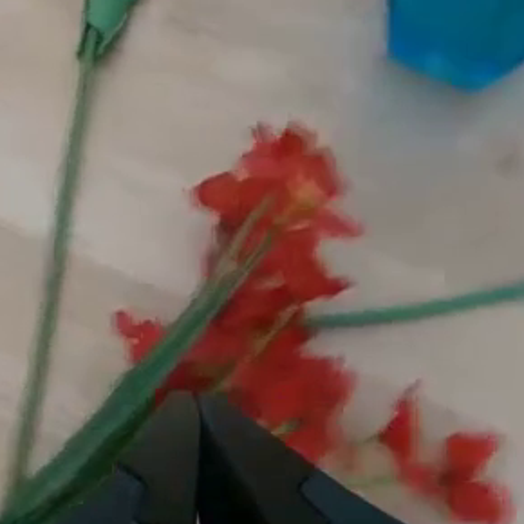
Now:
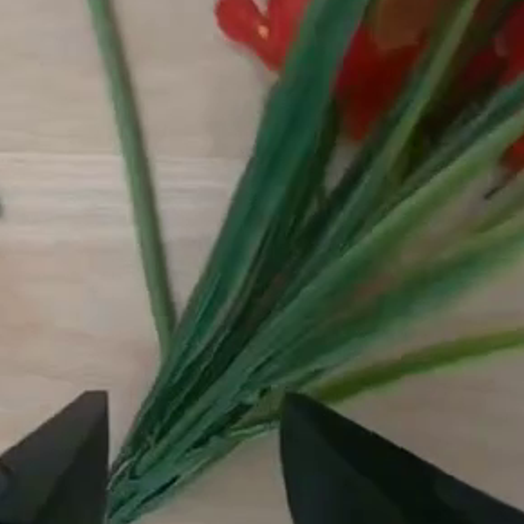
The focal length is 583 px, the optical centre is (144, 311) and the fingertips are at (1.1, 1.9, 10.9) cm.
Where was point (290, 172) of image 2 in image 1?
[117, 426]
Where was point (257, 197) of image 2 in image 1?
[96, 428]
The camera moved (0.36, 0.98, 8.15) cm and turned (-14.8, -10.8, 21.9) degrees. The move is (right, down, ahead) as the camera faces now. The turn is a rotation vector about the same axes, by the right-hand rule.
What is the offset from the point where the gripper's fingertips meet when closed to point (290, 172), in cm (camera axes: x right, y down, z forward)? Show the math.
Same point in image 1: (117, 426)
Lens distortion: small
Without the rotation = (117, 426) rotated by (14.8, 10.8, -21.9) degrees = (241, 258)
Shift in y = 258 - 172 = 86 px
Pixels from centre = 258 - 311 = -53 px
Depth = (focal length * move down - pixels from centre * move ahead) / shift = (583 * 0.98 - (-53) * 8.15) / 86 = (571.34 - (-431.95)) / 86 = 1003.29 / 86 = 11.7 cm
Right of the camera = (x - centre x) * depth / focal length = (290 - 144) * 11.7 / 583 = 2.9 cm
Down from the camera = (y - centre y) * depth / focal length = (172 - 311) * 11.7 / 583 = -2.8 cm
From the fingertips = (right, down, depth) - fingertips = (2.9, -2.8, 11.7) - (1.1, 1.9, 10.9) = (1.8, -4.7, 0.8) cm
Between the fingers? no
